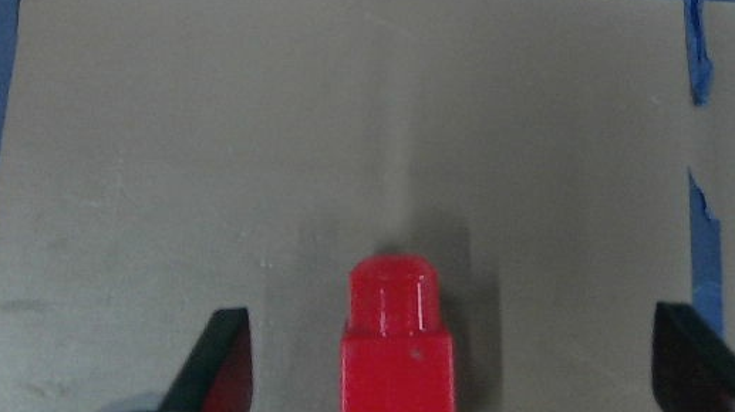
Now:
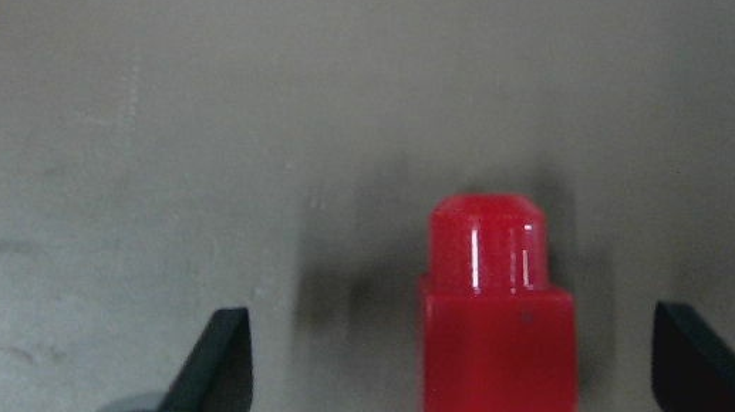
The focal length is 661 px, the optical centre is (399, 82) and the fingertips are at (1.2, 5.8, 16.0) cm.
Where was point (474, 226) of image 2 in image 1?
[382, 284]
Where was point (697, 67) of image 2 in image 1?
[566, 145]
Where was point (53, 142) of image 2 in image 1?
[56, 221]
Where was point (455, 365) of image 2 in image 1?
[366, 391]
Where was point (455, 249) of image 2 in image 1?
[368, 302]
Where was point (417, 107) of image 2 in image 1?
[344, 184]
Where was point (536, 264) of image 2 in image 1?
[429, 312]
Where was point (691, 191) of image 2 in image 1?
[562, 242]
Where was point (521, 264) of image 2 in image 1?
[417, 313]
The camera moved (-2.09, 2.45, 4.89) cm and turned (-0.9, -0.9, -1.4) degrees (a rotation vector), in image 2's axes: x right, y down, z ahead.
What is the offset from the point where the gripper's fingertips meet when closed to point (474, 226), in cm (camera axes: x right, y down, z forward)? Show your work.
In image 1: (382, 284)
Lens distortion: small
Without the rotation = (382, 284) rotated by (0.9, 0.9, 1.4) degrees = (388, 272)
Disparity in x = 388 - 474 = -86 px
Pixels from centre = 388 - 399 = -11 px
Depth = (focal length * move right - pixels from centre * move ahead) / disparity = (661 * (-2.09) - (-11) * 4.89) / (-86) = (-1381.49 - (-53.79)) / (-86) = -1327.7 / (-86) = 15.4 cm
Right of the camera = (x - centre x) * depth / focal length = (474 - 399) * 15.4 / 661 = 1.7 cm
Down from the camera = (y - centre y) * depth / focal length = (226 - 82) * 15.4 / 661 = 3.4 cm
Offset = (right, down, depth) - fingertips = (1.7, 3.4, 15.4) - (1.2, 5.8, 16.0) = (0.5, -2.4, -0.6) cm
Would the fingertips close on that exact spot? no
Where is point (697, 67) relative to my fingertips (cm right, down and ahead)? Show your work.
In image 1: (566, 145)
Lens distortion: small
Without the rotation = (566, 145) rotated by (0.9, 0.9, 1.4) degrees = (575, 139)
Disparity in x = 575 - 697 = -122 px
Pixels from centre = 575 - 399 = 176 px
Depth = (focal length * move right - pixels from centre * move ahead) / disparity = (661 * (-2.09) - 176 * 4.89) / (-122) = (-1381.49 - 860.64) / (-122) = -2242.13 / (-122) = 18.4 cm
Right of the camera = (x - centre x) * depth / focal length = (697 - 399) * 18.4 / 661 = 8.3 cm
Down from the camera = (y - centre y) * depth / focal length = (67 - 82) * 18.4 / 661 = -0.4 cm
Offset = (right, down, depth) - fingertips = (8.3, -0.4, 18.4) - (1.2, 5.8, 16.0) = (7.1, -6.2, 2.4) cm
Would the fingertips close on that exact spot? no
